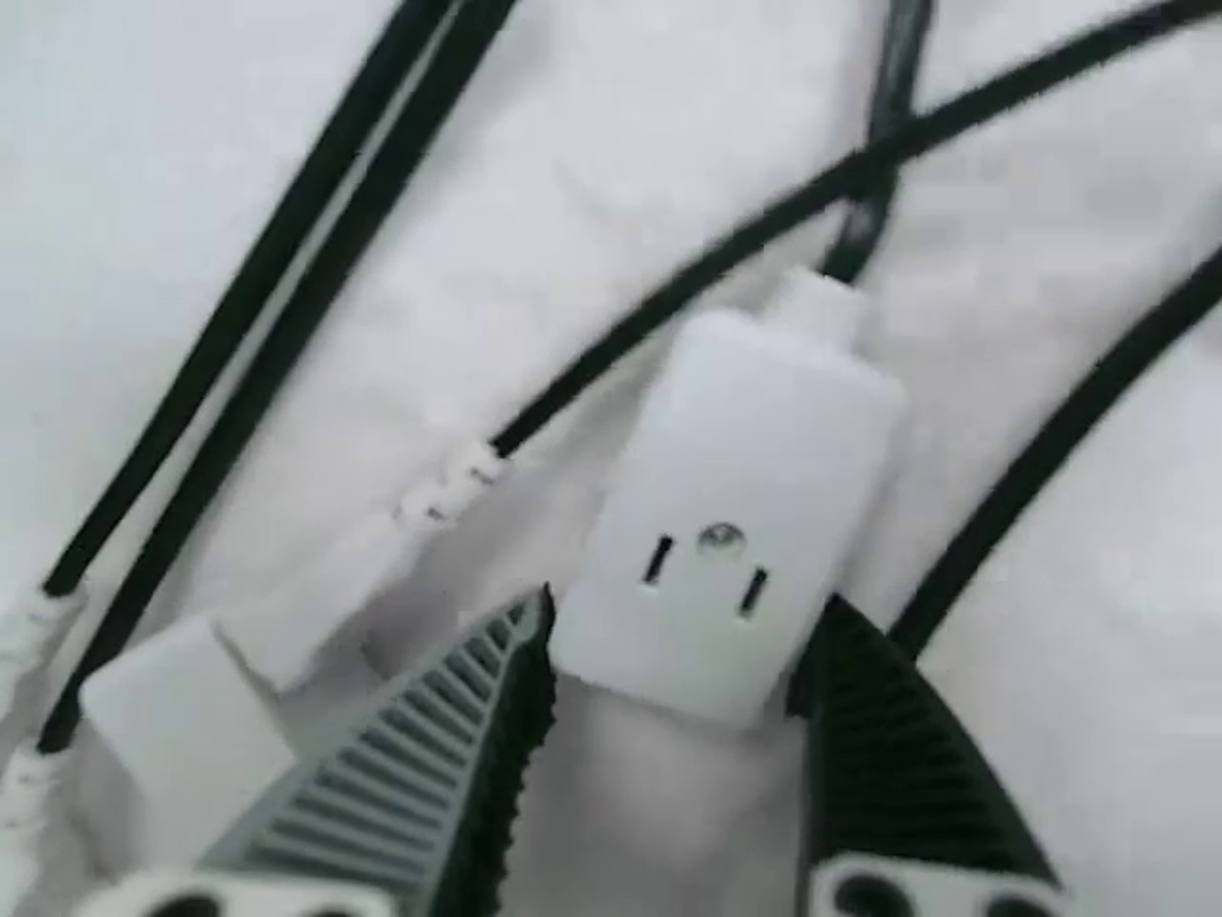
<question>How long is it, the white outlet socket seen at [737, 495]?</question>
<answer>around 2.2 inches</answer>
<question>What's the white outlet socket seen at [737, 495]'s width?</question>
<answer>around 1.1 inches</answer>
